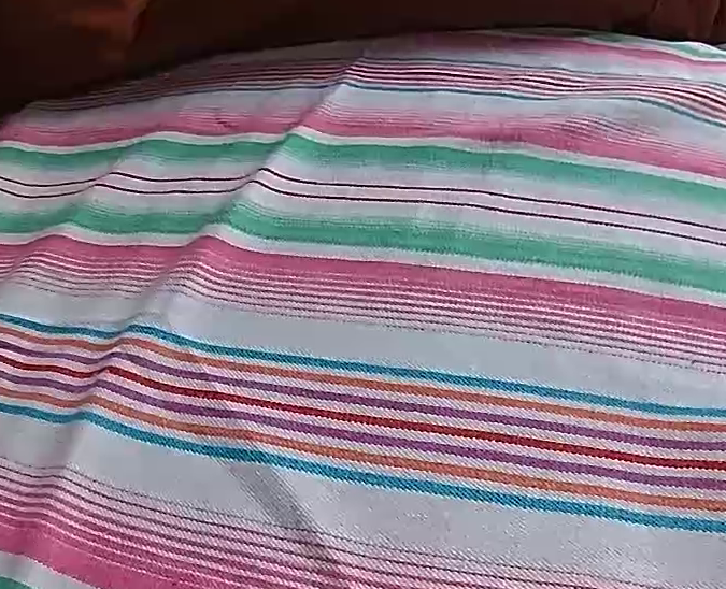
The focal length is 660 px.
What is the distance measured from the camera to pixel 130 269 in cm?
21.4

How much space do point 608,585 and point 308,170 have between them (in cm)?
17.4

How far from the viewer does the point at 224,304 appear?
192mm

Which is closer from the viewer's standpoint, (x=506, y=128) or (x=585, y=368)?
(x=585, y=368)

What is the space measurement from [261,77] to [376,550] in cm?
24.7

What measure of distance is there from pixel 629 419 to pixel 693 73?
20.0 cm

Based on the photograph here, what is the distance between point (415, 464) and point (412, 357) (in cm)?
3.2

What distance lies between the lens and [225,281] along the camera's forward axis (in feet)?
0.652

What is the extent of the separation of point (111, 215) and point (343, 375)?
13.2cm

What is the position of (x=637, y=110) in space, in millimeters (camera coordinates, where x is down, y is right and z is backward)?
(-79, 101, -240)

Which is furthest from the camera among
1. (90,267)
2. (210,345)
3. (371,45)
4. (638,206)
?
(371,45)

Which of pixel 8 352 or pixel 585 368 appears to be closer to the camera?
pixel 585 368

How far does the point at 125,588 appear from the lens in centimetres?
13.0

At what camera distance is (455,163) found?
0.745 ft

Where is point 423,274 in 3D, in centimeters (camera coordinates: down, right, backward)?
(-0.6, 1.7, -18.7)

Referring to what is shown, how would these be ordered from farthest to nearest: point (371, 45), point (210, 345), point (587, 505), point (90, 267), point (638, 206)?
1. point (371, 45)
2. point (90, 267)
3. point (638, 206)
4. point (210, 345)
5. point (587, 505)

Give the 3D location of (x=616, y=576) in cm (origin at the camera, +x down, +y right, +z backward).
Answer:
(5.5, 5.0, -11.4)

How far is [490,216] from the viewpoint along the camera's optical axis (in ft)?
0.667

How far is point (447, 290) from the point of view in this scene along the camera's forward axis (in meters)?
0.181

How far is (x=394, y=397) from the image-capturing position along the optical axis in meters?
0.157

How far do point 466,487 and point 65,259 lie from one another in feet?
0.556

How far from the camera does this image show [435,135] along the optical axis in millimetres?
243
